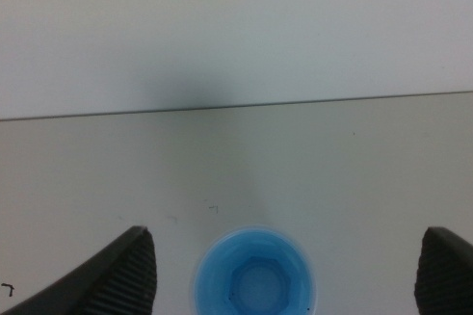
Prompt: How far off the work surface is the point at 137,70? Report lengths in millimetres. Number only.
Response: 71

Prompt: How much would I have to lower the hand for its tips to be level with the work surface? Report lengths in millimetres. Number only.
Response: 220

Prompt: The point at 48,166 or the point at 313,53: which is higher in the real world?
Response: point at 313,53

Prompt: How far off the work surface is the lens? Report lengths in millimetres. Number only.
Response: 343

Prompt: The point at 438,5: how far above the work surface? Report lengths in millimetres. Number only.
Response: 122

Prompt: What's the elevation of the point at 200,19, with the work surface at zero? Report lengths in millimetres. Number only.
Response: 127

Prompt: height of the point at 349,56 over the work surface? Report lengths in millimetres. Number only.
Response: 70

